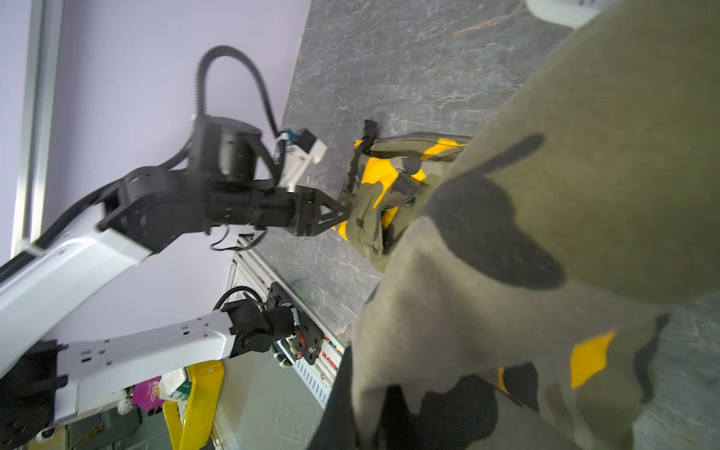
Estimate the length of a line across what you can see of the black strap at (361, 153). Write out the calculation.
Real span ≈ 12.1 cm
Opposite edges: (349, 191), (373, 121)
Span in the image = √((373 − 349)² + (191 − 121)²) = 74 px
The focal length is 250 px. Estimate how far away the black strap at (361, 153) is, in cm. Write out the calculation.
Depth = focal length × real span / span in the image = 250 × 12.1 / 74 = 40.9 cm
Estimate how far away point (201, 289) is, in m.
0.720
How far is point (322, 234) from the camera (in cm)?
51.5
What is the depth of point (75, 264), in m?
0.234
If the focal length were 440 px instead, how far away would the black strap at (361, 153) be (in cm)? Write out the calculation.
Depth = focal length × real span / span in the image = 440 × 12.1 / 74 = 71.9 cm
